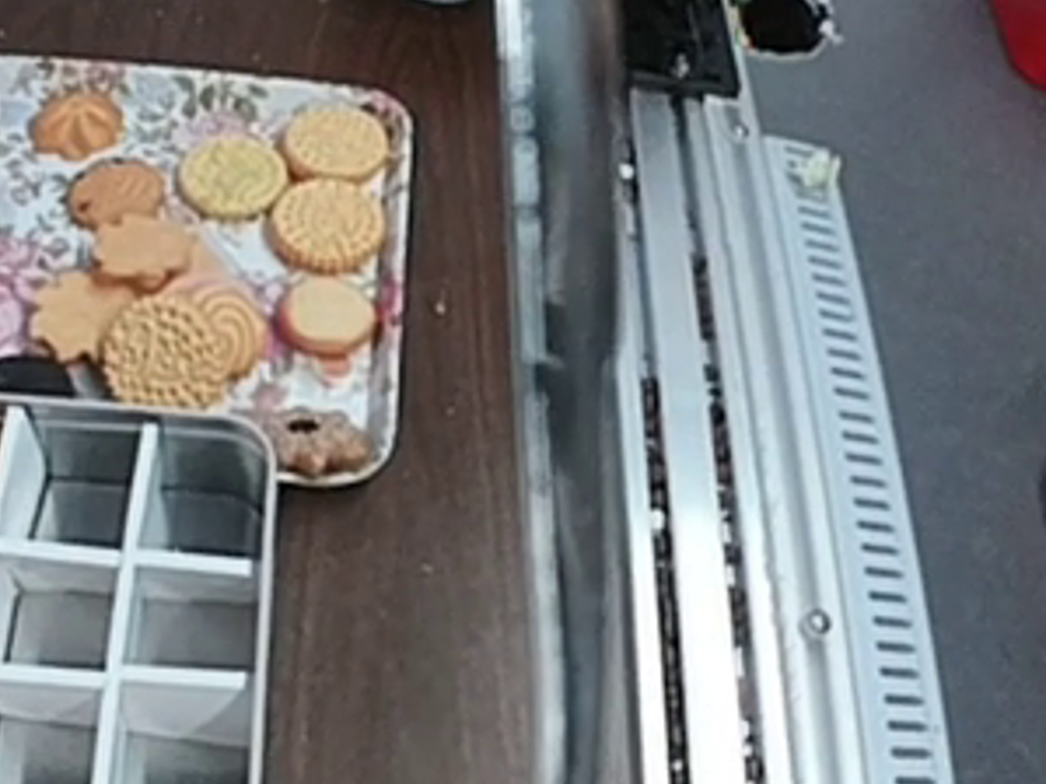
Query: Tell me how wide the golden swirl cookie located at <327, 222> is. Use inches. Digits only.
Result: 1.9
